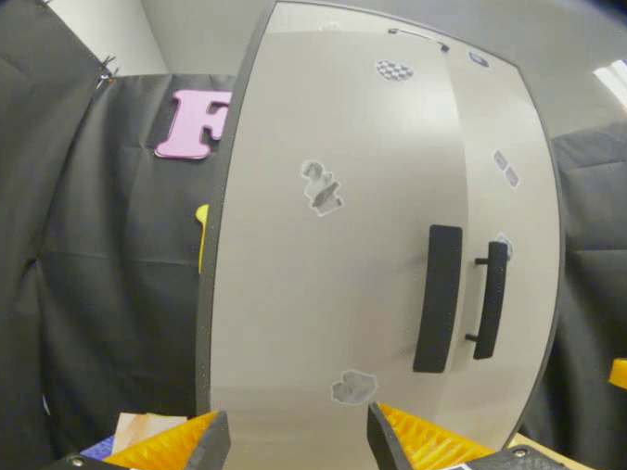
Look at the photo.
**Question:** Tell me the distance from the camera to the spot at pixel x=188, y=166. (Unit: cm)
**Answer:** Approximately 91.5 cm.

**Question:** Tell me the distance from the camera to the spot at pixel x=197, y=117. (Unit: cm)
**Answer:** Approximately 95.6 cm.

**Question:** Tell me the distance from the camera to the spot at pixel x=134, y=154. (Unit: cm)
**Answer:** Approximately 85.7 cm.

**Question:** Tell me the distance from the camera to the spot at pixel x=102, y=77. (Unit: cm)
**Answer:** Approximately 87.1 cm.

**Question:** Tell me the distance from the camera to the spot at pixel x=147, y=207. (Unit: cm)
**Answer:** Approximately 84.0 cm.

